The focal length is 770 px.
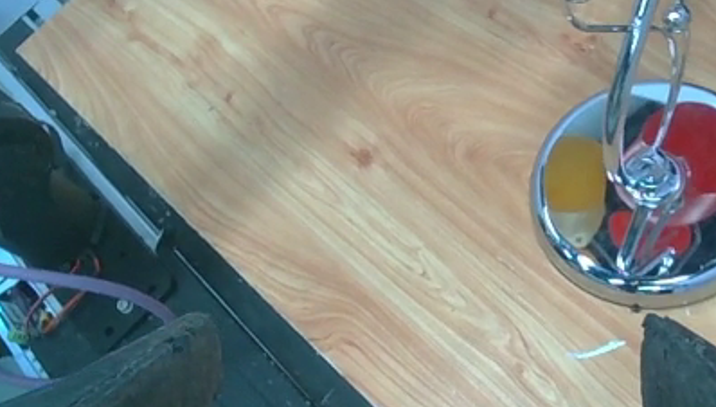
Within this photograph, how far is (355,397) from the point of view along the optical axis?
0.467 meters

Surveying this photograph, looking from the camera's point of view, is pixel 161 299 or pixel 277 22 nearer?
pixel 161 299

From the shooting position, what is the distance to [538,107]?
0.511 meters

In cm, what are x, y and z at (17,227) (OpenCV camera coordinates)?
(-20.9, 1.6, 50.7)

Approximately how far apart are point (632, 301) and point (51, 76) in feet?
1.690

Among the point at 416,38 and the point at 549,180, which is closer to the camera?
the point at 549,180

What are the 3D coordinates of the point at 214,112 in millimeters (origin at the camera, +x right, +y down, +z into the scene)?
(-106, -68, 608)

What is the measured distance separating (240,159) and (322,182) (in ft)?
0.238

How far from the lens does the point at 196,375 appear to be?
14.2cm

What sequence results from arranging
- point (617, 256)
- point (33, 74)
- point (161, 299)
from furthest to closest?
point (33, 74) > point (161, 299) > point (617, 256)

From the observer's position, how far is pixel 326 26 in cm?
60.8

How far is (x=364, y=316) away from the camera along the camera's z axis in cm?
48.8

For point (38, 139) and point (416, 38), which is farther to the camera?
point (416, 38)

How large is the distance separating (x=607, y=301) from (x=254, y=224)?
0.247 m

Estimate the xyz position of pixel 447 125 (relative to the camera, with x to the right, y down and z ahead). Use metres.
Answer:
(0.063, -0.053, 0.530)

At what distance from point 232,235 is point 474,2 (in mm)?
242

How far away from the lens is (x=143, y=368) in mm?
119

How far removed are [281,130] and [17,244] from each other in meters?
0.189

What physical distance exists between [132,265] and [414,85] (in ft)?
0.770

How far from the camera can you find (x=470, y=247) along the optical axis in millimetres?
484

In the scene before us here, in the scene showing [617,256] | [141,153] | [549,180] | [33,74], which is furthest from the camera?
[33,74]

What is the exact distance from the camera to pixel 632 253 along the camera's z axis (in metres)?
0.426

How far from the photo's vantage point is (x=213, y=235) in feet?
1.826
